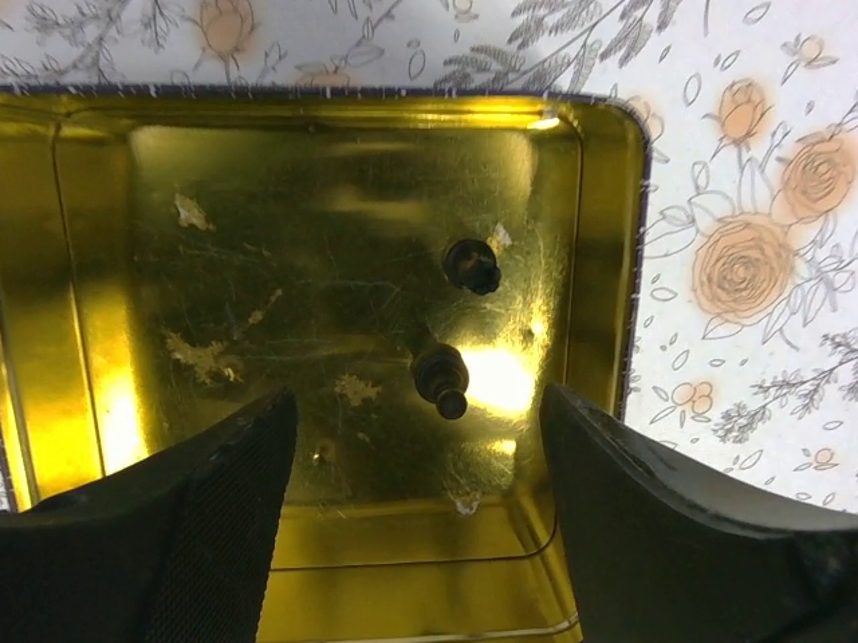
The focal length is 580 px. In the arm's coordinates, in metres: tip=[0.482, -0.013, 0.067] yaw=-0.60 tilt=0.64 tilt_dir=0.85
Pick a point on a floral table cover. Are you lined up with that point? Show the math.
Floral table cover: pixel (807, 101)
Spot straight below the gripper: (409, 340)
Gap right in the image ≈ 0.140 m
Gap up in the image ≈ 0.081 m
Image right, in the arm's axes = (cos(yaw), sin(yaw)) = (cos(-0.60), sin(-0.60)) = (0.825, -0.565)
Image up, in the arm's axes = (-sin(yaw), cos(yaw)) = (0.565, 0.825)
Move = gap right * image right + gap up * image up = 0.140 * (0.825, -0.565) + 0.081 * (0.565, 0.825) = (0.161, -0.012) m
New position = tip + move = (0.482, -0.013) + (0.161, -0.012) = (0.643, -0.025) m
Distance to move = sqrt(0.161^2 + (-0.012)^2) = 0.161 m
Lined up (within 0.02 m)? 0.161 >= 0.02, so no
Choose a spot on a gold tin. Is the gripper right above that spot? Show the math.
Gold tin: pixel (215, 228)
Spot straight below the gripper: (409, 340)
Gap right in the image ≈ -0.063 m
Gap up in the image ≈ 0.041 m
Image right, in the arm's axes = (cos(yaw), sin(yaw)) = (cos(-0.60), sin(-0.60)) = (0.825, -0.565)
Image up, in the arm's axes = (-sin(yaw), cos(yaw)) = (0.565, 0.825)
Move = gap right * image right + gap up * image up = -0.063 * (0.825, -0.565) + 0.041 * (0.565, 0.825) = (-0.029, 0.069) m
New position = tip + move = (0.482, -0.013) + (-0.029, 0.069) = (0.453, 0.056) m
Distance to move = sqrt((-0.029)^2 + 0.069^2) = 0.075 m
Lined up (within 0.02 m)? 0.075 >= 0.02, so no
